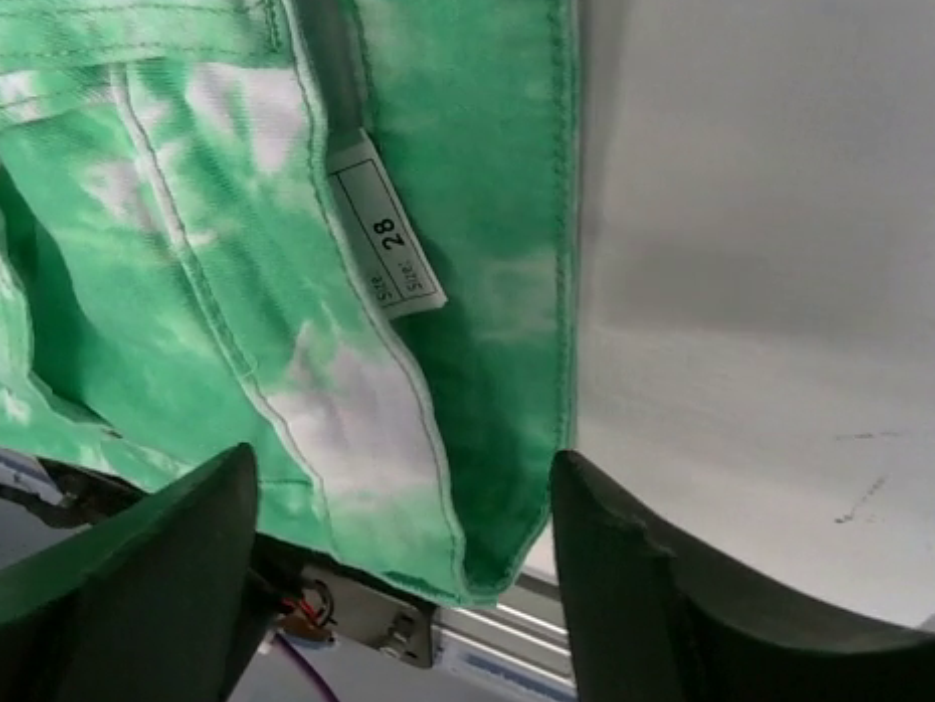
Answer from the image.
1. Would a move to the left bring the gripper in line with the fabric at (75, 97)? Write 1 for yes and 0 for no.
1
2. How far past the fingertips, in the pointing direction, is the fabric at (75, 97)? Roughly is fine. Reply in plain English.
In the gripper's forward direction, the gap from the tips to the fabric at (75, 97) measures 5cm.
